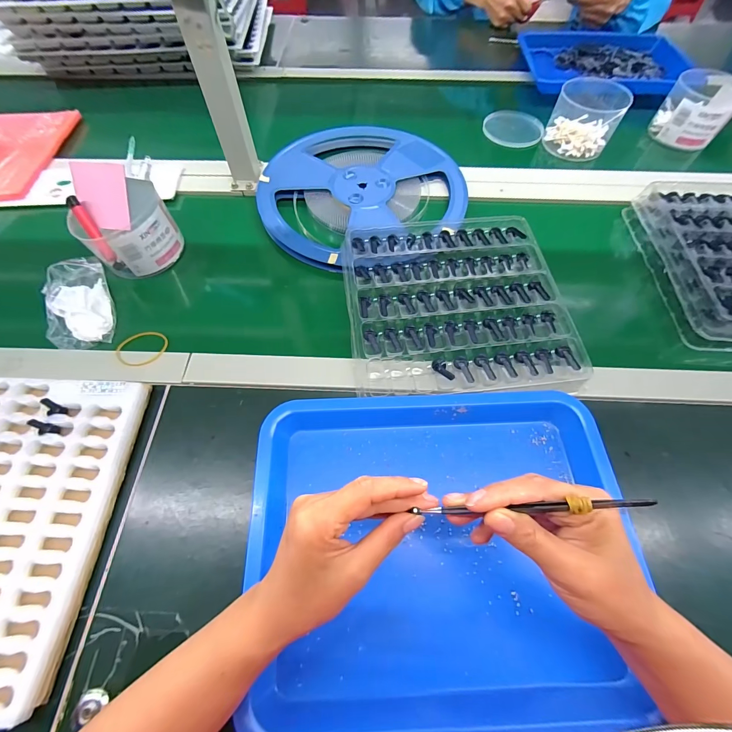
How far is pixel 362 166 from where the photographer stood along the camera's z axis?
55.2 centimetres

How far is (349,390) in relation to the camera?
0.394 meters

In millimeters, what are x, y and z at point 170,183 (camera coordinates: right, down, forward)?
(-312, -291, 548)

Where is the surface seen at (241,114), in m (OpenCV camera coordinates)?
(-0.176, -0.357, 0.487)

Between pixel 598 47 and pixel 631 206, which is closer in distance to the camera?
pixel 631 206

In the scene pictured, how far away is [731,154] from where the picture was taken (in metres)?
1.061

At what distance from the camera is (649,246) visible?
0.489 meters

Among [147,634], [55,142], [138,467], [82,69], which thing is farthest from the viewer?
[82,69]

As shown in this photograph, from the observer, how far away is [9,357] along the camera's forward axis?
397 millimetres

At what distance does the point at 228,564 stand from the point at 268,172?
548 mm

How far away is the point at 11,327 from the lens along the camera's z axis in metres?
0.700

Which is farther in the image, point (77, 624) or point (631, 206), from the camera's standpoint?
point (631, 206)

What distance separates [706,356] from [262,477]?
567 mm

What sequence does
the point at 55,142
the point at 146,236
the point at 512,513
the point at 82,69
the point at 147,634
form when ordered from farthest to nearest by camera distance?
the point at 82,69 → the point at 55,142 → the point at 146,236 → the point at 147,634 → the point at 512,513

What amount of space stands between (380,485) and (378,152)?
0.573 meters

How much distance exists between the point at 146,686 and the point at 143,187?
1.673 ft

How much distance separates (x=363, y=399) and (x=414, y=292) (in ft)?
0.511

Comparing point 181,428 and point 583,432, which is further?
point 181,428

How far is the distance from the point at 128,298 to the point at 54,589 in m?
0.380

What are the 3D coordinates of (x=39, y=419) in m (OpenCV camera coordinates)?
(-0.331, 0.054, 0.349)

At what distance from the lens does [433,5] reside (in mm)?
892

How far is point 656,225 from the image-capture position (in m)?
0.483

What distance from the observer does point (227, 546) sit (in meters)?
0.320
